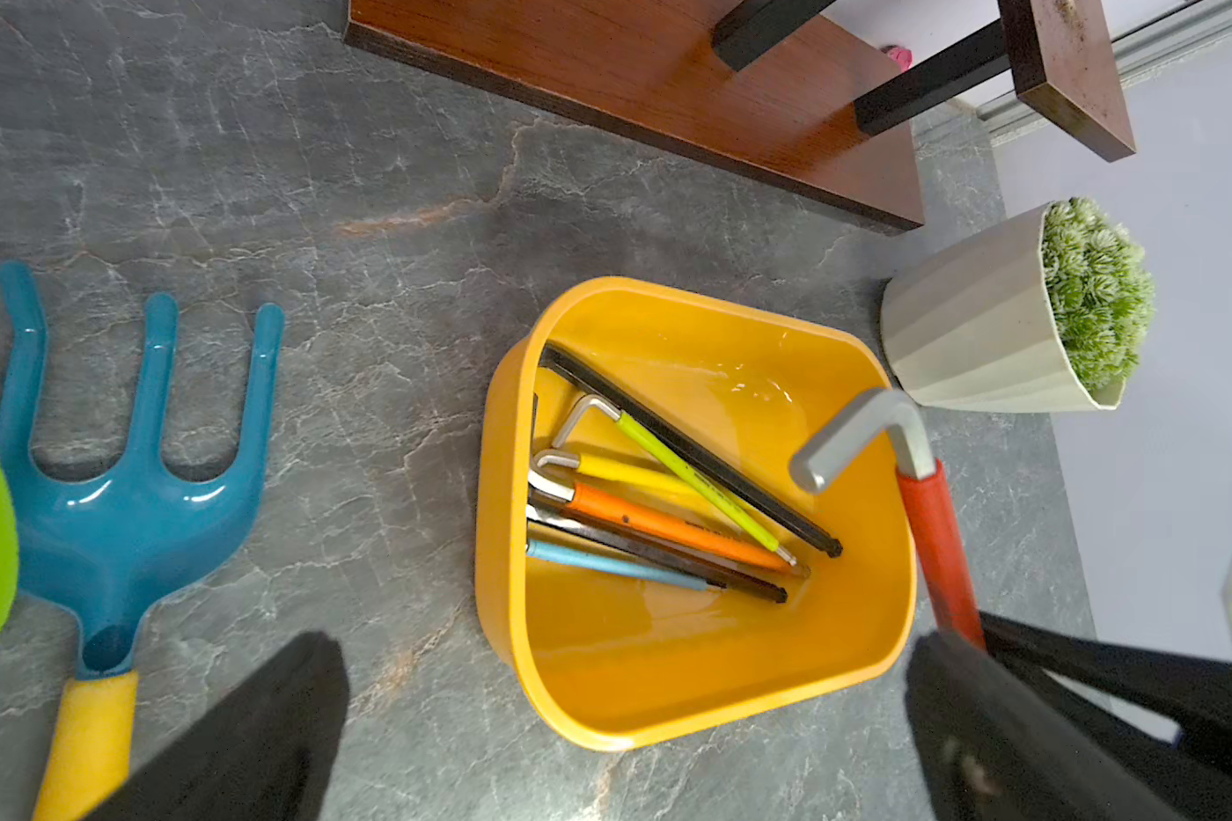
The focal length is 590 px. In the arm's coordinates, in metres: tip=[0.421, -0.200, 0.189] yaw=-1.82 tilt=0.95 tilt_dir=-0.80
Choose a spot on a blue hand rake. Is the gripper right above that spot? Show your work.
Blue hand rake: pixel (125, 534)
Where the gripper would land: (358, 581)
Offset right in the image ≈ -0.074 m
Offset up in the image ≈ 0.017 m
Image right, in the arm's axes = (cos(yaw), sin(yaw)) = (cos(-1.82), sin(-1.82)) = (-0.247, -0.969)
Image up, in the arm's axes = (-sin(yaw), cos(yaw)) = (0.969, -0.247)
Move = offset right × image right + offset up × image up = -0.074 × (-0.247, -0.969) + 0.017 × (0.969, -0.247) = (0.035, 0.068) m
New position = tip + move = (0.421, -0.200) + (0.035, 0.068) = (0.456, -0.132) m
Distance to move = √(0.035² + 0.068²) = 0.076 m
Lined up (within 0.02 m)? 0.076 ≥ 0.02, so no
